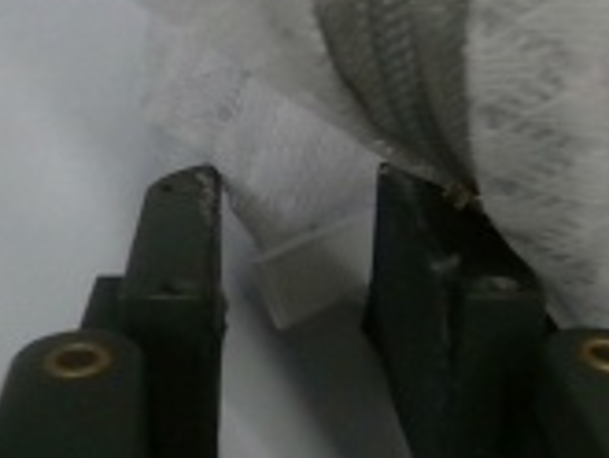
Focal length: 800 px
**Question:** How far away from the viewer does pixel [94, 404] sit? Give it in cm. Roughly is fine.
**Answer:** 6 cm

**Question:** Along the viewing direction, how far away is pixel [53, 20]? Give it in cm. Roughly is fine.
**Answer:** 14 cm

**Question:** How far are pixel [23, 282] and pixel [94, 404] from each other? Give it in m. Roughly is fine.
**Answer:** 0.07 m

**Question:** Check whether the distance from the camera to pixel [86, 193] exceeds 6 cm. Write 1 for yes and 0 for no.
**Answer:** 1

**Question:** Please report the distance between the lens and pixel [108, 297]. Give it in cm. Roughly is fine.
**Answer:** 8 cm

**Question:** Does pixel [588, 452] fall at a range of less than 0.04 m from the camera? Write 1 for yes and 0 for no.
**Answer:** 0

